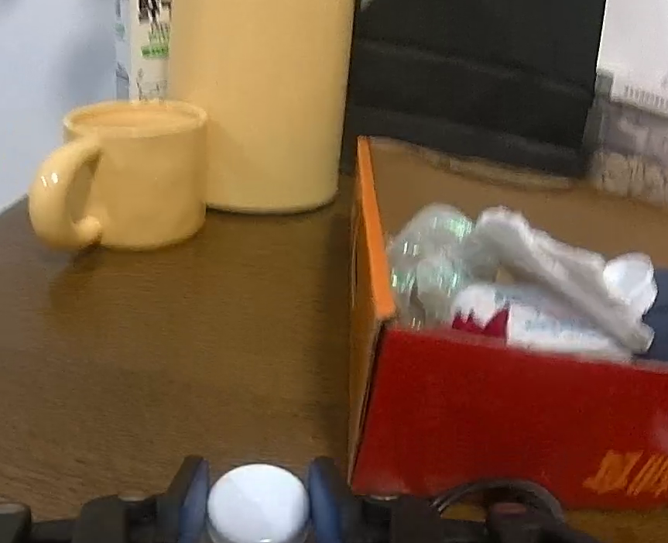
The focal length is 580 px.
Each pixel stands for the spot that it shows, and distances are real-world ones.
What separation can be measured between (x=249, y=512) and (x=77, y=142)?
0.842 feet

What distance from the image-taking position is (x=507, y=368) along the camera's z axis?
0.539 feet

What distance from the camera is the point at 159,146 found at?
12.99 inches

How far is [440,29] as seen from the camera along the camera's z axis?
0.503m

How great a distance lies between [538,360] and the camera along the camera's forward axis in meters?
0.162

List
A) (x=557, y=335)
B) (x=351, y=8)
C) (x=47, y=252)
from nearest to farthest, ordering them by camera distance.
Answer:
(x=557, y=335) → (x=47, y=252) → (x=351, y=8)

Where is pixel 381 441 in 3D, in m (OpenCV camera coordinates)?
(0.016, 0.055, 0.181)

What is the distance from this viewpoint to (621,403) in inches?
6.66

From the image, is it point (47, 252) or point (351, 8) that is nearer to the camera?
point (47, 252)

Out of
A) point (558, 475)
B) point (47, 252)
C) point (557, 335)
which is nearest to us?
point (558, 475)

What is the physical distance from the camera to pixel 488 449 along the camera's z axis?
181 mm

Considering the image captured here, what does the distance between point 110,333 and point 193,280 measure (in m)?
0.068

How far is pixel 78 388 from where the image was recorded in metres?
0.225

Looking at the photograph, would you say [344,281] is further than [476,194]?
No

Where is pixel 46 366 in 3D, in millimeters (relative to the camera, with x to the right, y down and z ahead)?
(-129, 41, 234)

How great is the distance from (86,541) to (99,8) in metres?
0.699

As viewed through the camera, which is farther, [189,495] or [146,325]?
[146,325]

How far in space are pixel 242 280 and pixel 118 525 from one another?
24.9cm

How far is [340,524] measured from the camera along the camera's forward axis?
0.340 feet

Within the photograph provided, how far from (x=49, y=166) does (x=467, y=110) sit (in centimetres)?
38.1

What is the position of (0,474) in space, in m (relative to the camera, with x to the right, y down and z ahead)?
(-0.120, 0.072, 0.174)

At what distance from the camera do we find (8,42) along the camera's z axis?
639mm

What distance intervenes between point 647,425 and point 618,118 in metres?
0.405
